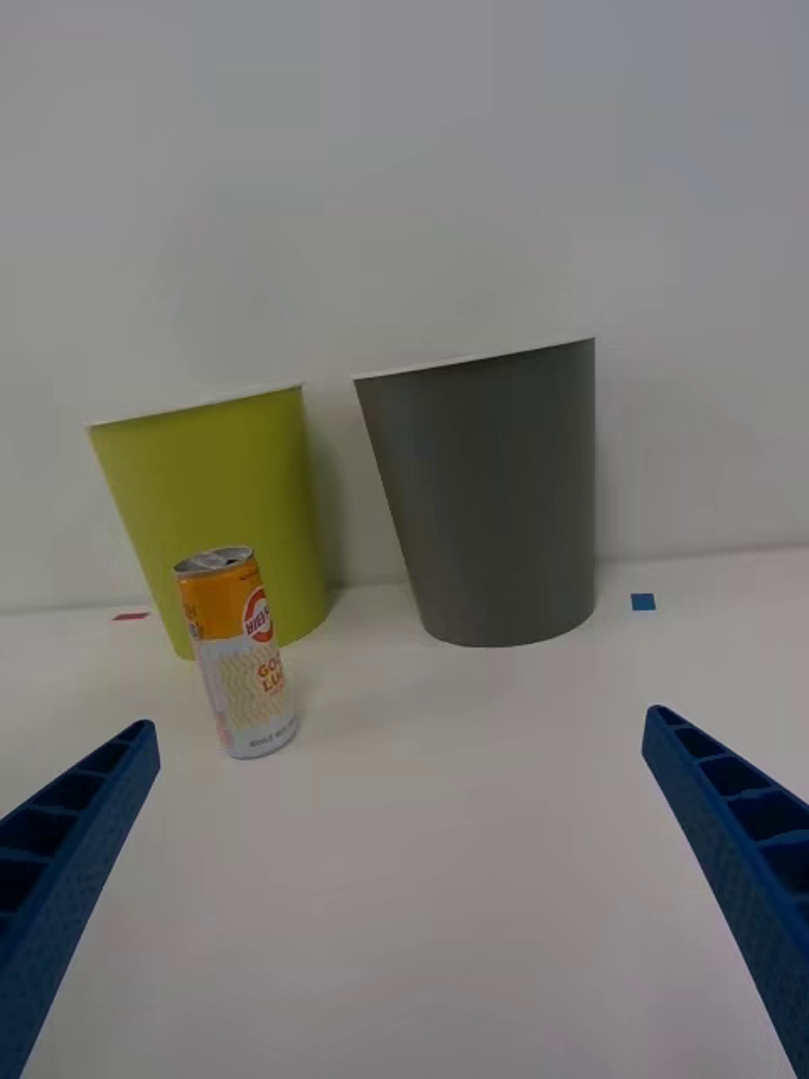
Can you estimate how wide the gray bin near (491, 499) actually is? Answer in millimeters. Use a full sentence.
The real width of the gray bin near (491, 499) is roughly 167 mm.
I'm about to grab the can. How wide is it? Answer in millimeters. Use a full sentence.
The physical width of the can comes out to 51 mm.
How far from the yellow-green bin near (211, 506) is the gray bin near (491, 499)? Answer in millimeters. Use a full sentence.
A string stretched from the gray bin near (491, 499) to the yellow-green bin near (211, 506) would measure 233 mm.
longest dimension the can
Answer in millimeters. Use a full sentence.
In the real world, the longest dimension of the can is about 141 mm.
